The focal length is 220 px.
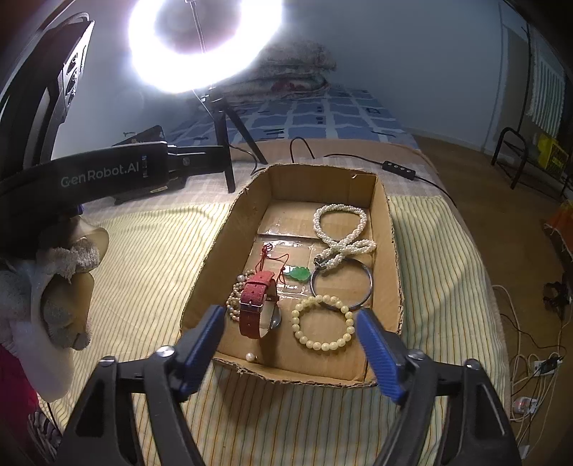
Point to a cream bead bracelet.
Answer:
(322, 346)

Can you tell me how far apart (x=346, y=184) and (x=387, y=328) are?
208 millimetres

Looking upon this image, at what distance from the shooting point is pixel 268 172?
1.008ft

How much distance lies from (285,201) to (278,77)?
35.22 inches

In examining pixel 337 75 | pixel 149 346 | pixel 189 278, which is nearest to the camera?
pixel 149 346

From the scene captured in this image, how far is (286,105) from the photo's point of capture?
32.71 inches

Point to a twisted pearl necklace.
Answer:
(340, 247)

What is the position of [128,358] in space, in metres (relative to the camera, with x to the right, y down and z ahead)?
(-0.201, 0.137, 0.197)

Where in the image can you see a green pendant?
(299,274)

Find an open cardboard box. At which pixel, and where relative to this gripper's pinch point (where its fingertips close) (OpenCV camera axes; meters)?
(322, 186), offset (0.049, -0.127, 0.181)

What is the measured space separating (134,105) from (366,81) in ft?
4.58

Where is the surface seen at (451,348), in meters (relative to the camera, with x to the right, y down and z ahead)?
(0.178, 0.108, 0.173)

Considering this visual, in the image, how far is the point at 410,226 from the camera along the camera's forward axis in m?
0.28

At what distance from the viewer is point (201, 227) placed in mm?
324

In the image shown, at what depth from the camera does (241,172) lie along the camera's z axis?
0.43 m

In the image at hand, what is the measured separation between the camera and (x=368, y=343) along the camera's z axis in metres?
0.09

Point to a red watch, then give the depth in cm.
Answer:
[256, 305], 16.9 cm

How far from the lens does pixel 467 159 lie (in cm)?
112.9

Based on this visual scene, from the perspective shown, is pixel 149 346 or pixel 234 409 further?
pixel 149 346

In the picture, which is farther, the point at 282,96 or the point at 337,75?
the point at 337,75

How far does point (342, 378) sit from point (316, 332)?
5.3cm

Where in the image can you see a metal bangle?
[369,283]

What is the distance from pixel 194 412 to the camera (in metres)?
0.16
